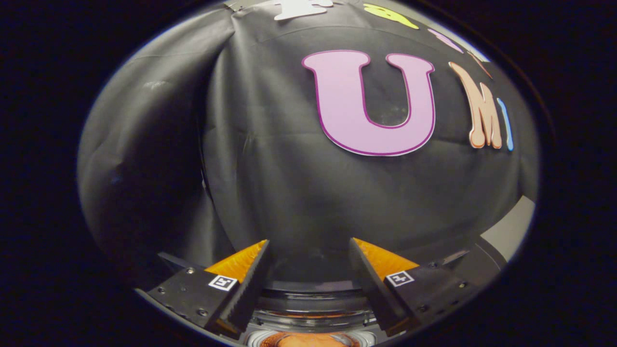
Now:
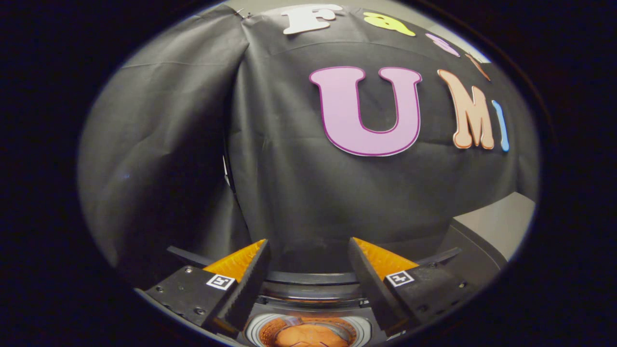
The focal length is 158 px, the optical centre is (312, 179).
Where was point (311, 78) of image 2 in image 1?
[305, 62]
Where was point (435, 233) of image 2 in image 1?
[441, 240]
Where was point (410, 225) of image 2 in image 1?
[417, 232]
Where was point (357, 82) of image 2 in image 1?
[361, 67]
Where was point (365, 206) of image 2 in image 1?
[368, 213]
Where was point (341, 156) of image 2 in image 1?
[340, 156]
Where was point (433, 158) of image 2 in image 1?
[446, 159]
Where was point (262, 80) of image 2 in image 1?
[247, 67]
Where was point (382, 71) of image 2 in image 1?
[389, 57]
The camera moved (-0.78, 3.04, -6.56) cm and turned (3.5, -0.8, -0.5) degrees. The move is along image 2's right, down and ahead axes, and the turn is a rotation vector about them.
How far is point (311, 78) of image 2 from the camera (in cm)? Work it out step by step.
In image 1: (305, 62)
Lens distortion: too large to triangulate
Estimated depth ≈ 33.5 cm
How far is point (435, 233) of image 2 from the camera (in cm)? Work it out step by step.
In image 1: (441, 240)
Lens distortion: too large to triangulate
Estimated depth ≈ 36.5 cm
